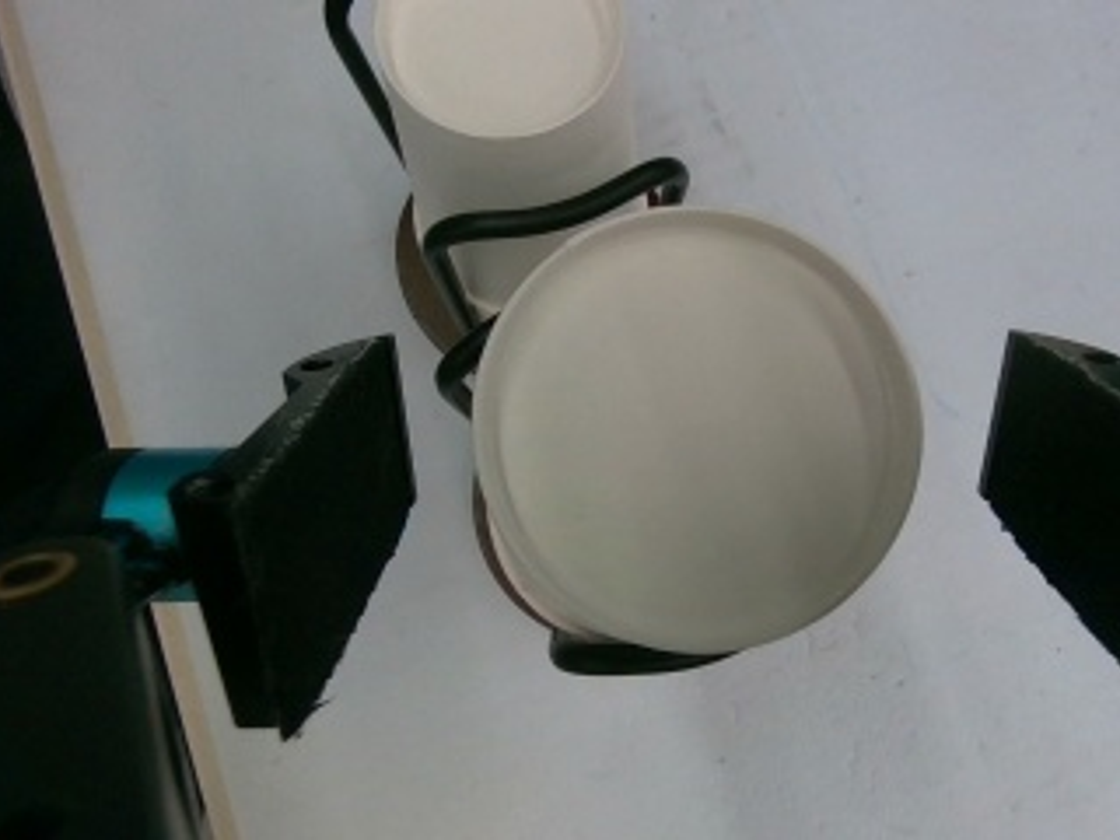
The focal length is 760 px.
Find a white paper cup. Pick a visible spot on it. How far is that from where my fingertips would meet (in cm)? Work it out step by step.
Where the fingertips would meet: pixel (696, 463), depth: about 11.2 cm
White paper cup: pixel (694, 404), depth: about 11.0 cm
Ahead = object depth - fingertip depth = 11.0 - 11.2 = -0.2 cm
Right of the fingertips: about 0.0 cm
Down from the fingertips: about -0.9 cm
Total distance = sqrt(ahead^2 + right^2 + down^2) = sqrt((-0.2)^2 + 0.0^2 + (-0.9)^2) = 0.9 cm
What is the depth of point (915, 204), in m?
0.32
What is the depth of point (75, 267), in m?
0.30
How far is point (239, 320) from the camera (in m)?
0.30
